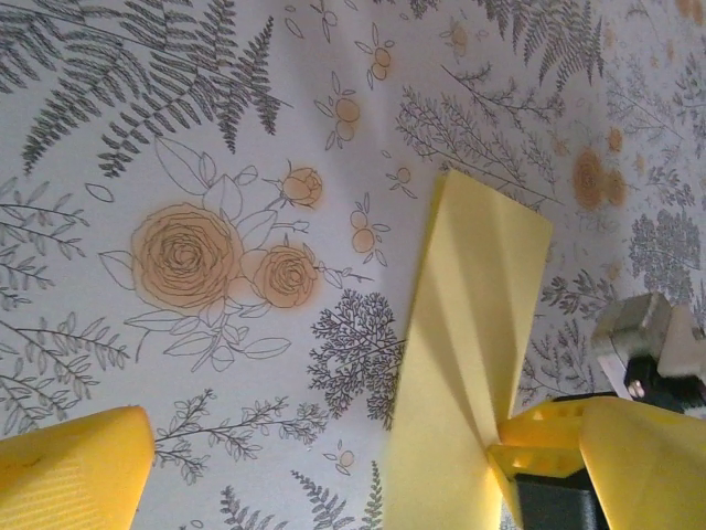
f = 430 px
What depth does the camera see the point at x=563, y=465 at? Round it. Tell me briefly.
The estimated depth of the point at x=563, y=465 from the camera is 0.20m.
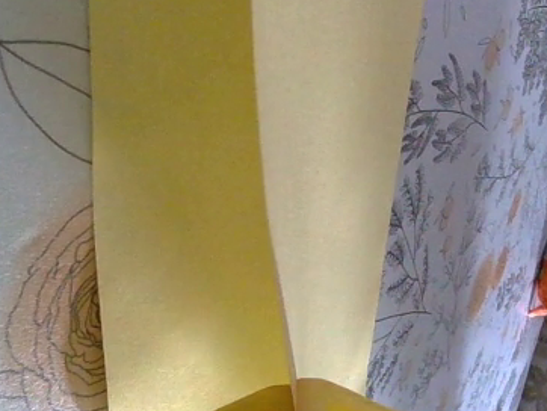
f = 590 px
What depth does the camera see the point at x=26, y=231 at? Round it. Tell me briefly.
The estimated depth of the point at x=26, y=231 from the camera is 0.08m.
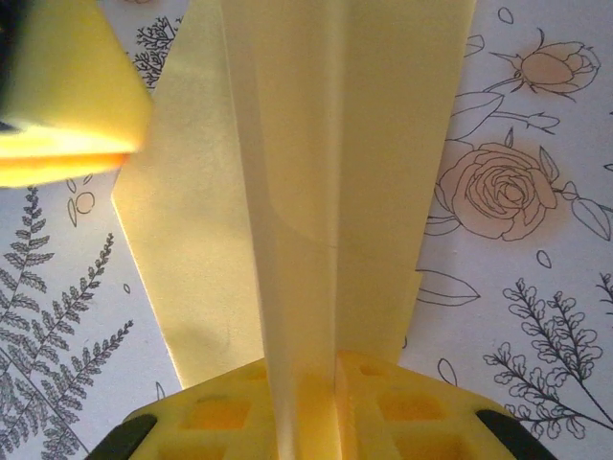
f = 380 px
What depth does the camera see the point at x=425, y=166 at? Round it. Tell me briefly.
The estimated depth of the point at x=425, y=166 from the camera is 0.10m.
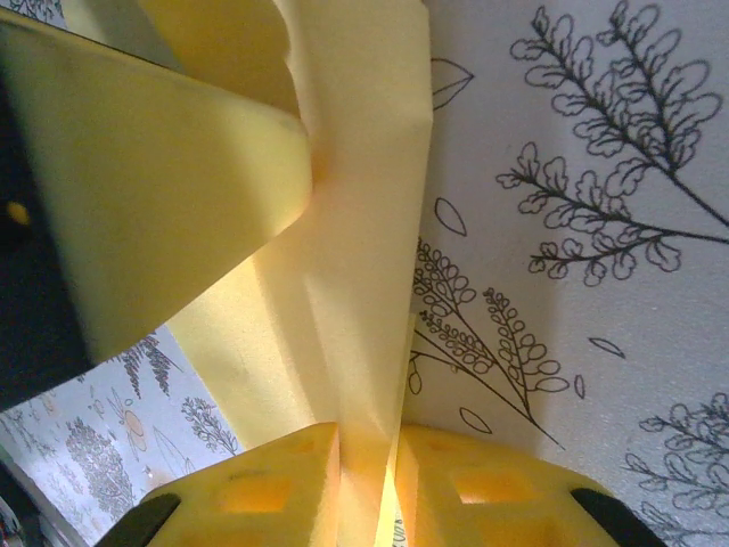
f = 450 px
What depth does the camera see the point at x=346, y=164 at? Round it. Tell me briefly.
The estimated depth of the point at x=346, y=164 from the camera is 0.08m.
